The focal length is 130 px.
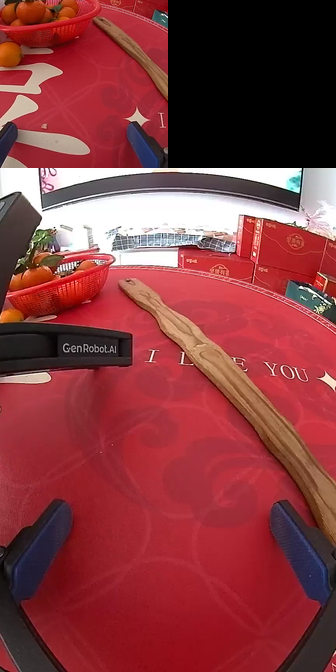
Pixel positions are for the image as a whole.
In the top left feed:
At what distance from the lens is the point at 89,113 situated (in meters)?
0.123

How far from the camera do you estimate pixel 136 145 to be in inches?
3.49

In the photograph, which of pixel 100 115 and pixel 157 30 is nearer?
pixel 100 115

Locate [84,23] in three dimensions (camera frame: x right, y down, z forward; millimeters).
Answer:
(2, -80, 160)

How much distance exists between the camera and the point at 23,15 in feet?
0.451

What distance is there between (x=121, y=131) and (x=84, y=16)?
0.130 metres

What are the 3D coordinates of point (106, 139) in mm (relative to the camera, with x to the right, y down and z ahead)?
(21, 49, 108)

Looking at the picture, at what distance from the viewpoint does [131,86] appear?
14.5cm

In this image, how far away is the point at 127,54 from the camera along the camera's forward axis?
181mm

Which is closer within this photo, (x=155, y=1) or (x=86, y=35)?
(x=86, y=35)

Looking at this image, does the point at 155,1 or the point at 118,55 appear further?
the point at 155,1

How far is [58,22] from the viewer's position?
0.125 m

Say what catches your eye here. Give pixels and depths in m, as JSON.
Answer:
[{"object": "red plastic basket", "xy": [45, 30], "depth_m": 0.132}, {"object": "long wooden stick", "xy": [155, 68], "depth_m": 0.157}]

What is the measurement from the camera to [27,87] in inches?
5.28

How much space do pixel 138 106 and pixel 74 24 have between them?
4.64 inches

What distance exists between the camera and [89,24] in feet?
0.738

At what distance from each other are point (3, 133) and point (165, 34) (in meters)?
0.345

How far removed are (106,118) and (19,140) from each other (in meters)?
0.085
